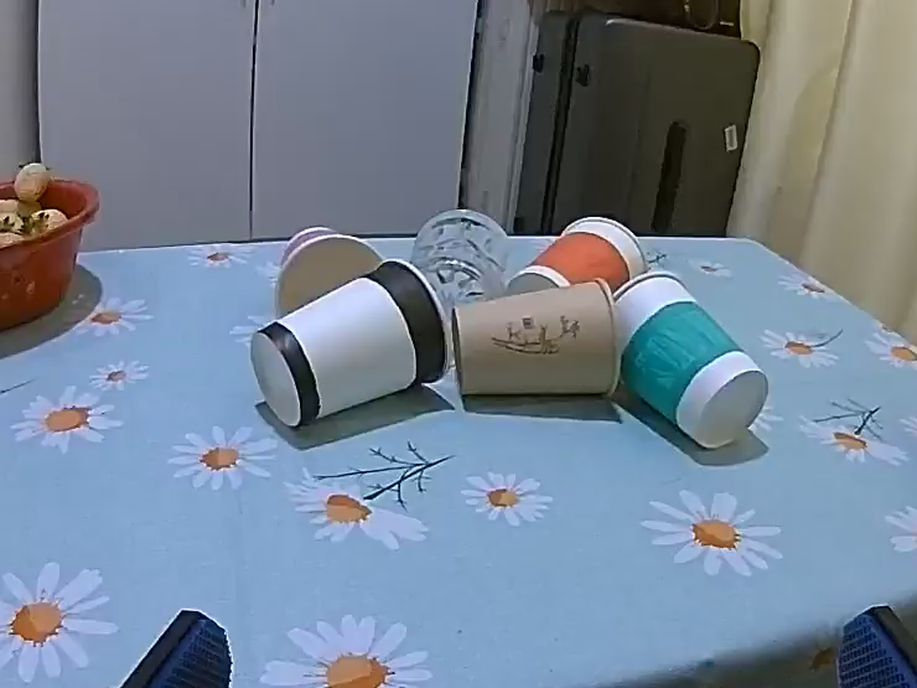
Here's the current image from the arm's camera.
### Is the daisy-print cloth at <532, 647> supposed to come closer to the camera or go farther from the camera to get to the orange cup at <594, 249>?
farther

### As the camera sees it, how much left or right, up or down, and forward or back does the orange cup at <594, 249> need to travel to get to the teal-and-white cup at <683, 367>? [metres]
right 0.041 m, down 0.086 m, back 0.107 m

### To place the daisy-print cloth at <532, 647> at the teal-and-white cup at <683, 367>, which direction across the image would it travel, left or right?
right

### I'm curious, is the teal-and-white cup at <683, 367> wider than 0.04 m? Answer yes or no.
yes

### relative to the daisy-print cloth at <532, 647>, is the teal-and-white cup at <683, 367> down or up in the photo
up

